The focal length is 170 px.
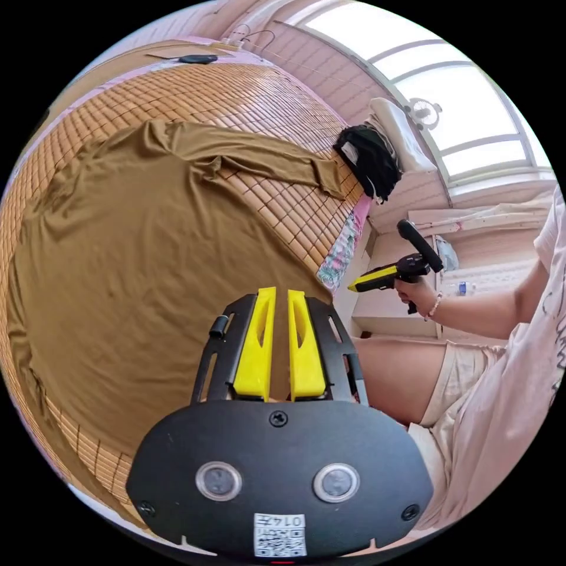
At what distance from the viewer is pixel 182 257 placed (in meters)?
0.153

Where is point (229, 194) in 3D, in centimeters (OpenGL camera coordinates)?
(-7.3, 12.3, -19.1)

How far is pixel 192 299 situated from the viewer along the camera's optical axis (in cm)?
15.8

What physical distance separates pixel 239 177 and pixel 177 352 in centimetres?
23.9

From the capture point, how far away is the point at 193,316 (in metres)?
0.157

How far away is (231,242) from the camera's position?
190mm

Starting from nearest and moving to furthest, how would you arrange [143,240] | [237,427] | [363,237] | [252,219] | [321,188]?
[237,427] → [143,240] → [252,219] → [321,188] → [363,237]

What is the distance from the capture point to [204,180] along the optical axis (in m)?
0.170

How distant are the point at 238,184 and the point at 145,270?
0.537ft

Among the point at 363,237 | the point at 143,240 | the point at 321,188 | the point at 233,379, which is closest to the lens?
the point at 233,379

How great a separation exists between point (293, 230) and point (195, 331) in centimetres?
19.5

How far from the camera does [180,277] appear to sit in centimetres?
15.1

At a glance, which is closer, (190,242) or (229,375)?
(229,375)

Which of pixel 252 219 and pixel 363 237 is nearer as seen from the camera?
pixel 252 219

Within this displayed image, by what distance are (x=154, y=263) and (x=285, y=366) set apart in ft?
0.673

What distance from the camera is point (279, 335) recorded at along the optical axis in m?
0.219

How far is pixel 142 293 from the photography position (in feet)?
0.418

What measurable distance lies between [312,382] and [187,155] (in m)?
0.283

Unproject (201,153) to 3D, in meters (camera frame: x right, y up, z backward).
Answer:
(-0.120, 0.193, -0.171)

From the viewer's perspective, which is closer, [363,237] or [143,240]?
[143,240]

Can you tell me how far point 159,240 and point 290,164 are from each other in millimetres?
262

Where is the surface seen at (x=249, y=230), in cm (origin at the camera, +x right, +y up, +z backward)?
(-4.6, 7.5, -20.4)

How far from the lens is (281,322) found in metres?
0.221
